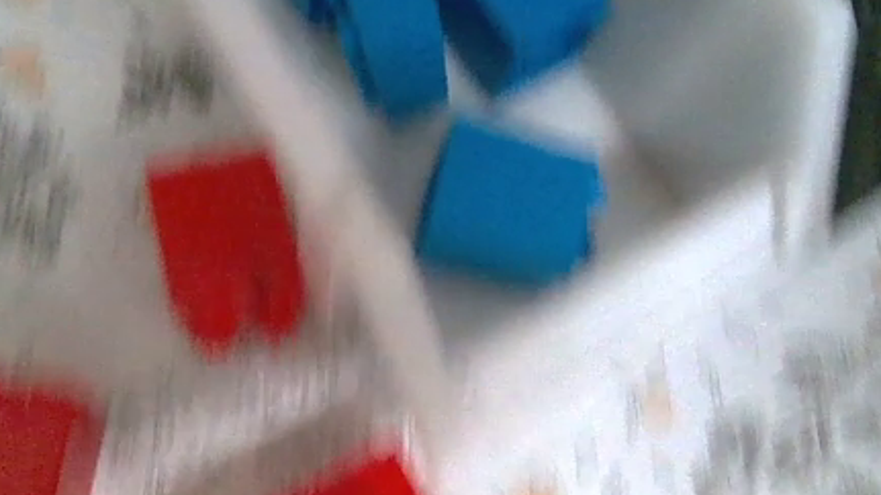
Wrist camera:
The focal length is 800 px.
Query: Jaw opening for the red lego @ (225, 234)? Report lengths in centimeters. A rough figure will do.
Result: approximately 3 cm
Query: If I drew a straight line from the blue brick @ (522, 3) to the red lego @ (225, 234), how long would it be? Report lengths in centimeters. A rough figure will do.
Result: approximately 10 cm
Query: Say the depth of the blue brick @ (522, 3). Report lengths in centimeters. A rough figure will do.
Result: approximately 21 cm
